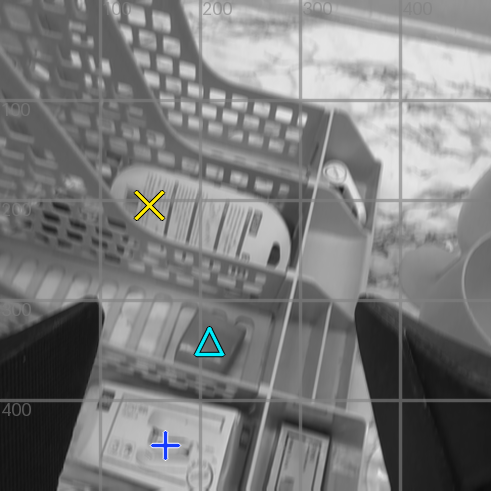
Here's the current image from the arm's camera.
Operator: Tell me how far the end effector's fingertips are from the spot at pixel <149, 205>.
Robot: 247 millimetres.
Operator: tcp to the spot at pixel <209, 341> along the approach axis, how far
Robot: 82 millimetres.
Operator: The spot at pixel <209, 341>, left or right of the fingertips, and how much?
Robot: Left 23 millimetres.
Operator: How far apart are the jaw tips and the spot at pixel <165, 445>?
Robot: 165 millimetres.
